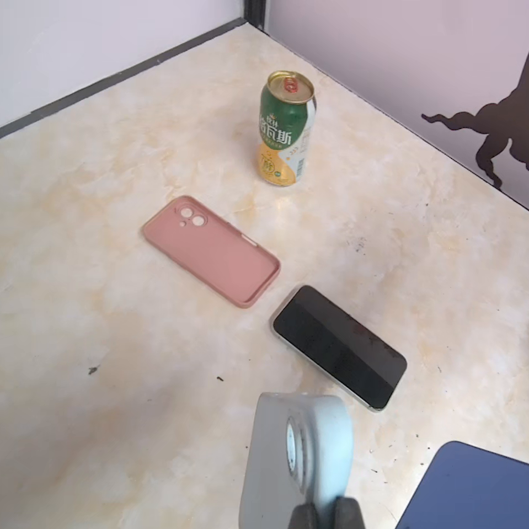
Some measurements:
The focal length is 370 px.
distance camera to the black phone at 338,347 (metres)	0.41
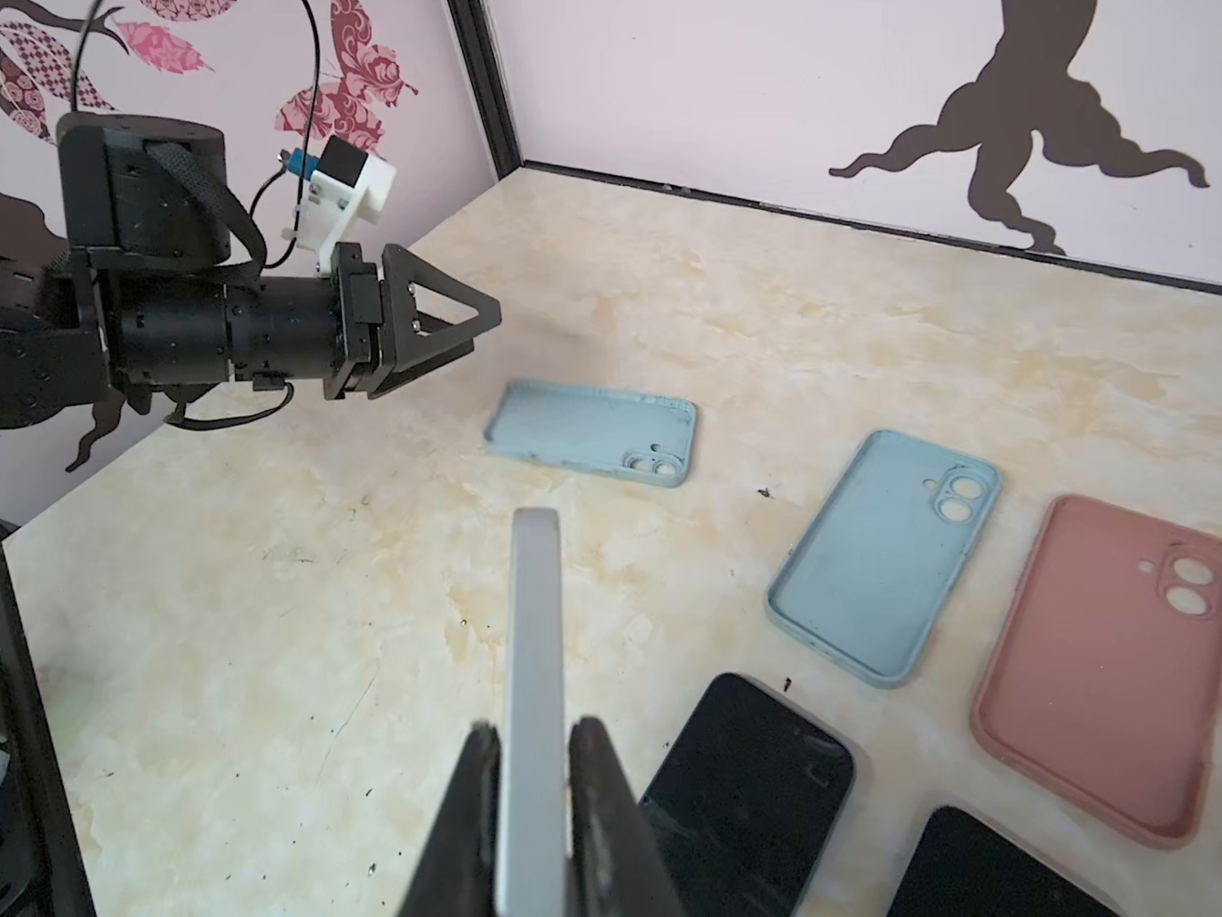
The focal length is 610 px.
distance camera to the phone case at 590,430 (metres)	0.47
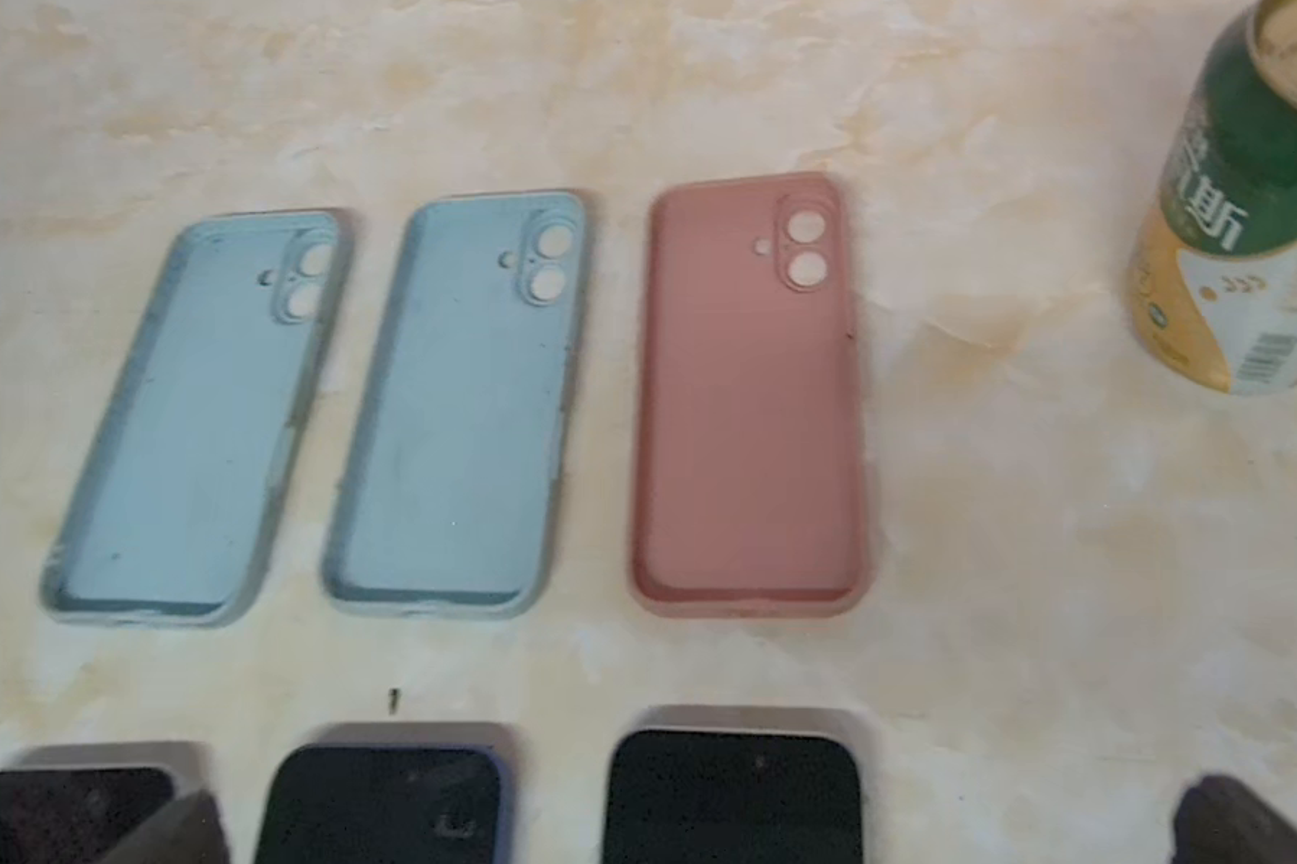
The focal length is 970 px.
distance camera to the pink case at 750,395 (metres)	0.33
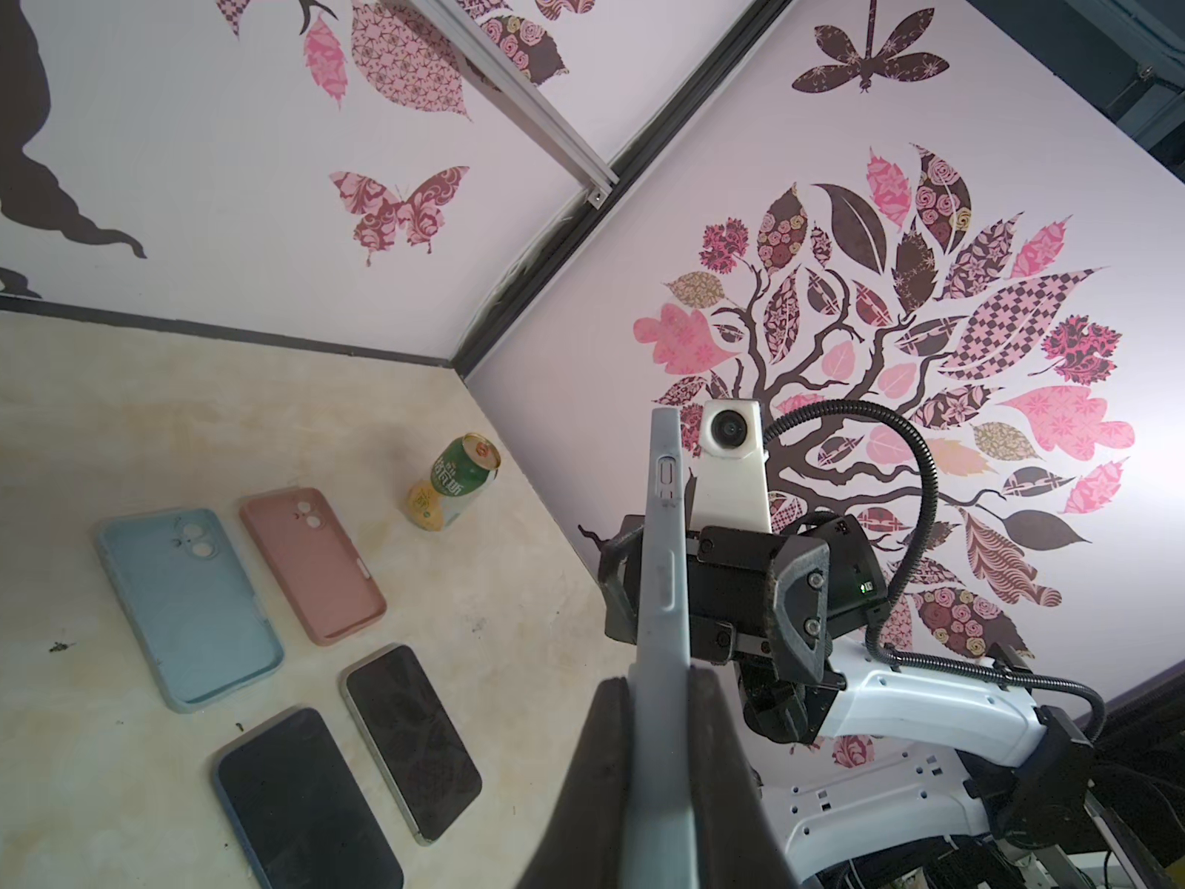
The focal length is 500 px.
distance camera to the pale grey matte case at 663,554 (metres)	0.12
